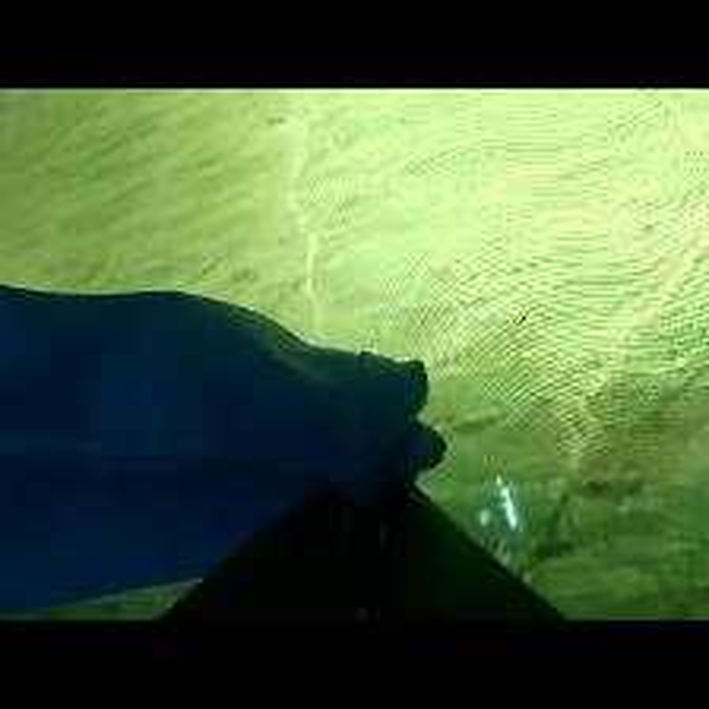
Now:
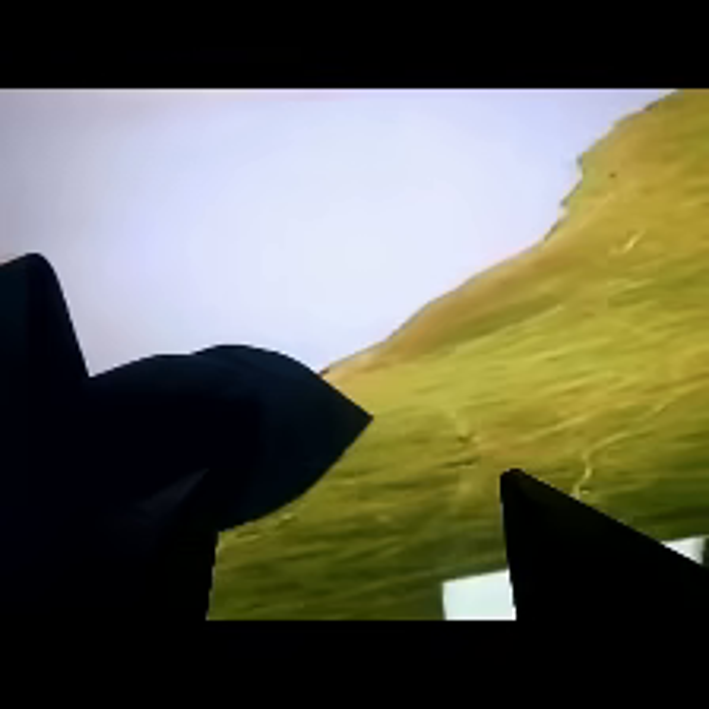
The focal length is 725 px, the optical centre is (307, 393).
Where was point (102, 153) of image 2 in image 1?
out of view
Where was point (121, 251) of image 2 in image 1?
out of view
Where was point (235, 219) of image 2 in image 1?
out of view
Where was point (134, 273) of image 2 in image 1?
out of view
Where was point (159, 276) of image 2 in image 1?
out of view
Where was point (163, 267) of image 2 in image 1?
out of view
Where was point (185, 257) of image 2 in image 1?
out of view
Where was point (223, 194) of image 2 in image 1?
out of view
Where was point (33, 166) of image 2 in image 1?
out of view
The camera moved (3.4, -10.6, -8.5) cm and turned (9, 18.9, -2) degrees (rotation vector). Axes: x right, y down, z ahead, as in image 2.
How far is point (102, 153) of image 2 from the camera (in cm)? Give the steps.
In image 1: out of view, so can't triangulate
Estimated depth ≈ 30.0 cm
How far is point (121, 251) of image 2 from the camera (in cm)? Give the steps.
In image 1: out of view, so can't triangulate
Estimated depth ≈ 30.0 cm
